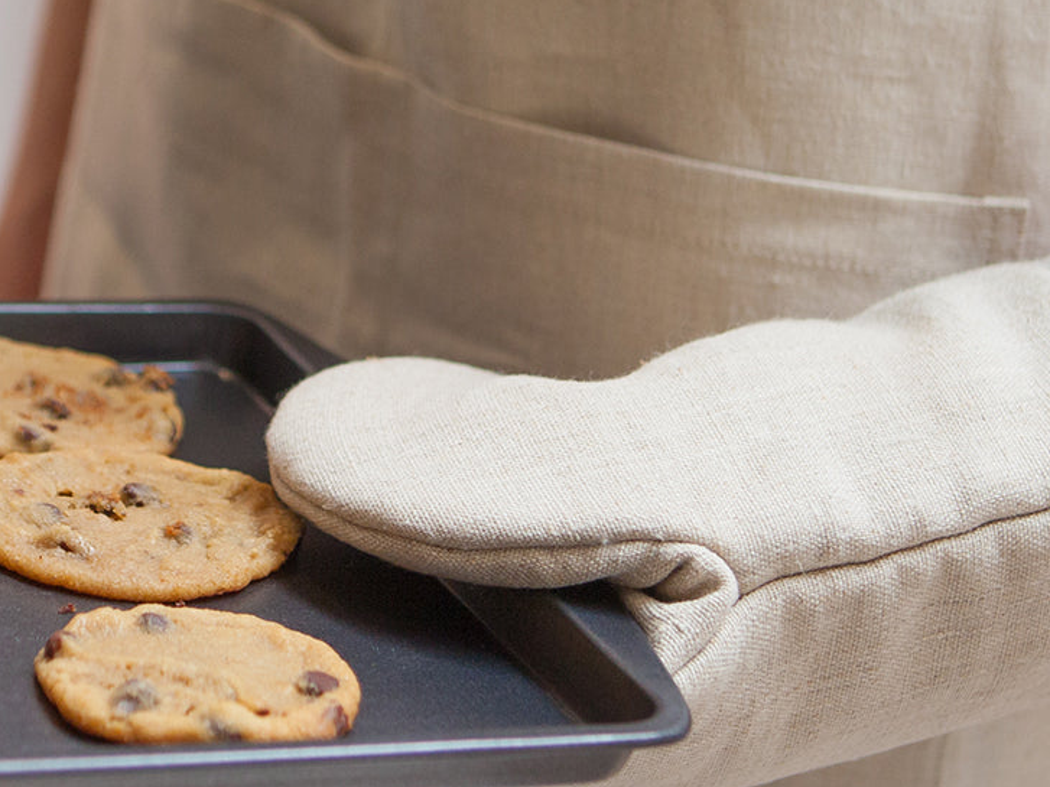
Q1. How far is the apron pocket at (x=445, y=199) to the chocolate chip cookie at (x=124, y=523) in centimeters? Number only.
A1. 22.5

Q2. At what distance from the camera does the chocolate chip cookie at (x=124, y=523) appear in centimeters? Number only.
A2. 86.0

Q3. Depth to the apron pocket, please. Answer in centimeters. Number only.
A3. 105.3

